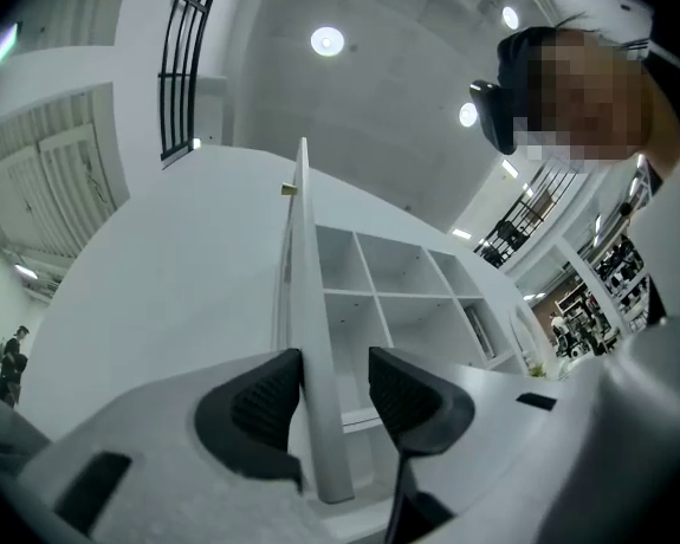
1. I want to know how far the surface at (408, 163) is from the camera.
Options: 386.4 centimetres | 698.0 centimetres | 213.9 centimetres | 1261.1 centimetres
386.4 centimetres
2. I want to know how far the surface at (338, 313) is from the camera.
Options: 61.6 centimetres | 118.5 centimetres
61.6 centimetres
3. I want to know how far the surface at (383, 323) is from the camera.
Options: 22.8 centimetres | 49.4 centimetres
49.4 centimetres
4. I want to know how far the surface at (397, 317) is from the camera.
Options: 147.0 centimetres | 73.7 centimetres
73.7 centimetres
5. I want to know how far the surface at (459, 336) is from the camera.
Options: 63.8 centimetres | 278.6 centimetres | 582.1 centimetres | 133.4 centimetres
63.8 centimetres
